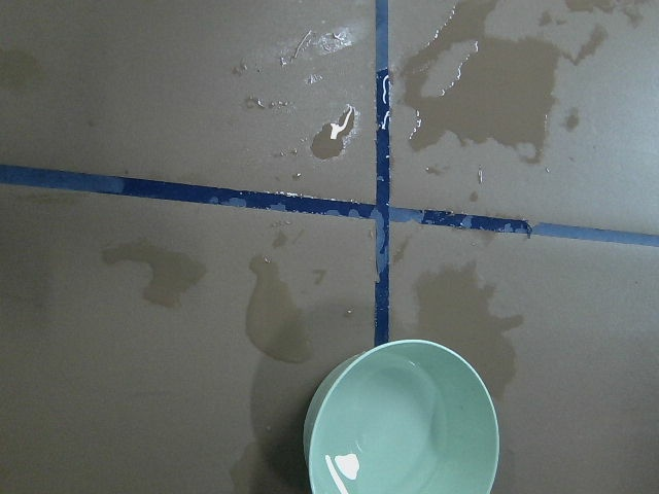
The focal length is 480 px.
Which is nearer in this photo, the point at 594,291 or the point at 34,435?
the point at 34,435

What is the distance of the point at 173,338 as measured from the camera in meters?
0.266

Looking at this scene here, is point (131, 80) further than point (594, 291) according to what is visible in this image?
No

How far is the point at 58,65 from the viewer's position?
0.258 m

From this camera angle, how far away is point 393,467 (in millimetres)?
301

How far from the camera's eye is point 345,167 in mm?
315

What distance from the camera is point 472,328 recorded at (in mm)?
338

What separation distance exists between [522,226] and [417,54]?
15.0 cm

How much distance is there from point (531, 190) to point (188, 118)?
10.10 inches

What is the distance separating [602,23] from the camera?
1.374ft

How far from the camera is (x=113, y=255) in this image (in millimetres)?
259

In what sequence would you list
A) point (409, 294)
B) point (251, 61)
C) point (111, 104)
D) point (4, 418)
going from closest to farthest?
point (4, 418)
point (111, 104)
point (251, 61)
point (409, 294)

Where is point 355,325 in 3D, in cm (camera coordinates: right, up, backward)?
(1.6, -4.9, -30.7)

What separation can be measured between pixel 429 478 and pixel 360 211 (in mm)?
176

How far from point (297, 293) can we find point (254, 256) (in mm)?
35

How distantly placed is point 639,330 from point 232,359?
33.8 centimetres

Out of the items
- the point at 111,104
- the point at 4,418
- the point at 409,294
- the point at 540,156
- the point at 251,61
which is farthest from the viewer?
the point at 540,156

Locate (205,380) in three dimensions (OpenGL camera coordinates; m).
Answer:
(-0.070, -0.074, -0.270)

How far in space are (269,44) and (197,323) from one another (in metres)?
0.179

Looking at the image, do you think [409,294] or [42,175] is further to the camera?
[409,294]

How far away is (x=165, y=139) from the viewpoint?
0.275 meters

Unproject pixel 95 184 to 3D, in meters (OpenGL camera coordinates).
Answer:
(-0.127, 0.035, -0.259)

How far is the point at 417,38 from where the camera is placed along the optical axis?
0.345 m
